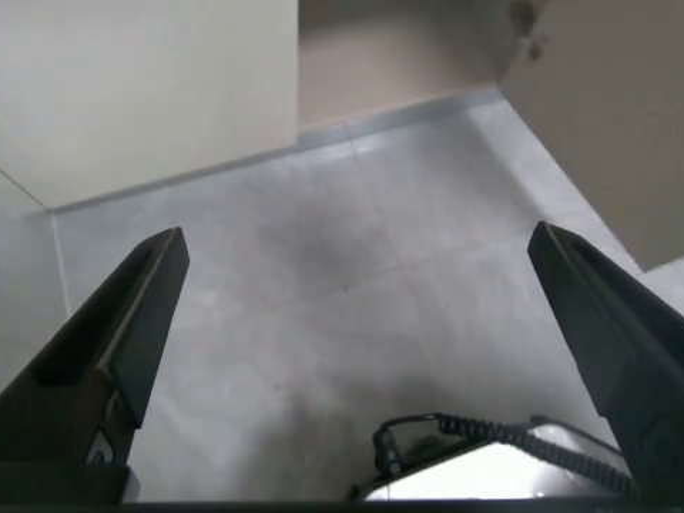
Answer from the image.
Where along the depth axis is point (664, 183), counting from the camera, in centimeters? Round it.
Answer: 63 centimeters.
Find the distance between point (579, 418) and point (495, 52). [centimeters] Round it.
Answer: Roughly 62 centimeters in a straight line.
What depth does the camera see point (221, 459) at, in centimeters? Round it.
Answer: Estimated at 67 centimeters.
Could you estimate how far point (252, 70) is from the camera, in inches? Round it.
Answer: About 22 inches.
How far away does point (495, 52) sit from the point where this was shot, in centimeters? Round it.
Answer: 80 centimeters or so.
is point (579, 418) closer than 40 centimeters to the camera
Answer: No
